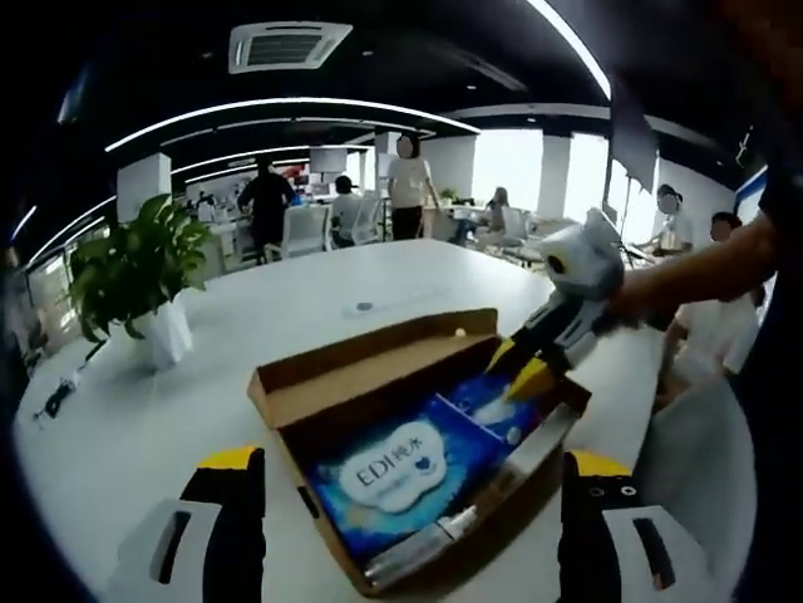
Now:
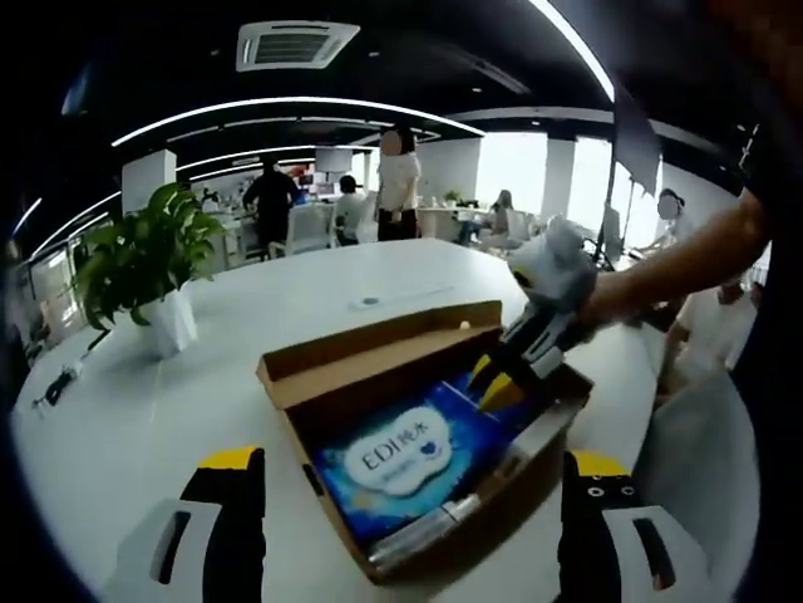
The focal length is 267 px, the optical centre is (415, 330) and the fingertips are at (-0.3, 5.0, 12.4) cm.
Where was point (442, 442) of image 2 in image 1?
[437, 457]
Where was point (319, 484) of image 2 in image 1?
[314, 505]
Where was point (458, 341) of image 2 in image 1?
[454, 351]
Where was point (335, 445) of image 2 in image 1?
[330, 461]
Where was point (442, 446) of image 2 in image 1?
[436, 461]
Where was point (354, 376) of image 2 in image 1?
[348, 390]
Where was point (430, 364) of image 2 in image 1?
[426, 376]
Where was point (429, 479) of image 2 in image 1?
[424, 494]
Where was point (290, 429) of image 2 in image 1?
[284, 448]
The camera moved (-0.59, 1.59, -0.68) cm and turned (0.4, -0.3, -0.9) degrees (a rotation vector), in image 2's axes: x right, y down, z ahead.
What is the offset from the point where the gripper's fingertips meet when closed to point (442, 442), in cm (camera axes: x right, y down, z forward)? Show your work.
In image 1: (437, 457)
Lens distortion: too large to triangulate
Estimated depth ≈ 24.7 cm
Right of the camera ≈ 2.7 cm
Down from the camera ≈ 11.1 cm
From the fingertips = (right, down, depth) - fingertips = (2.7, 11.1, 24.7) - (-0.3, 5.0, 12.4) = (3.0, 6.1, 12.3) cm
Is that point where the fingertips would close? no
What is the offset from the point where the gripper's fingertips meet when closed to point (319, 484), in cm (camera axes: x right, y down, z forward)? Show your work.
In image 1: (314, 505)
Lens distortion: too large to triangulate
Estimated depth ≈ 15.9 cm
Right of the camera ≈ -6.9 cm
Down from the camera ≈ 11.0 cm
From the fingertips = (right, down, depth) - fingertips = (-6.9, 11.0, 15.9) - (-0.3, 5.0, 12.4) = (-6.6, 6.0, 3.5) cm
Is that point where the fingertips would close? no
